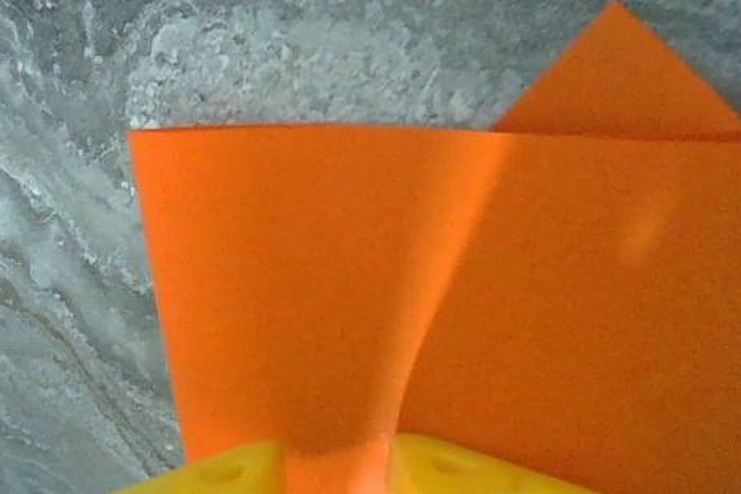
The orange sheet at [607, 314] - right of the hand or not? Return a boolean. True
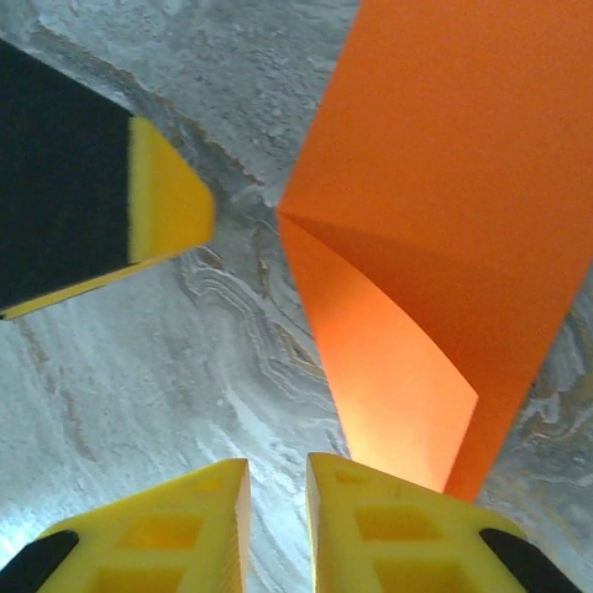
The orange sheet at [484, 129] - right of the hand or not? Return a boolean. True
